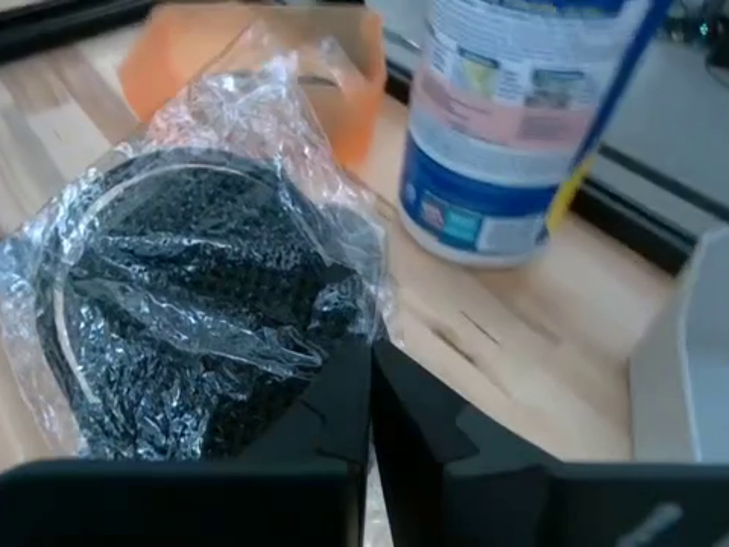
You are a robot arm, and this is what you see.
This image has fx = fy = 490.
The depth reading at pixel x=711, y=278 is 10 inches.
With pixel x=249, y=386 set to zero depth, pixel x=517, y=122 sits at 5 inches.
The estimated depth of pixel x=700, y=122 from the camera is 81 inches.
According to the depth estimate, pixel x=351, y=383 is 3 inches from the camera.
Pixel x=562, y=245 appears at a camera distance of 13 inches.
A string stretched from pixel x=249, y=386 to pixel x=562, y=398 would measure 8 inches.
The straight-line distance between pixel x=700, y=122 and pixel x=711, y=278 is 88 inches.
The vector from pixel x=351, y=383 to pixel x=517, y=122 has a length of 8 inches.
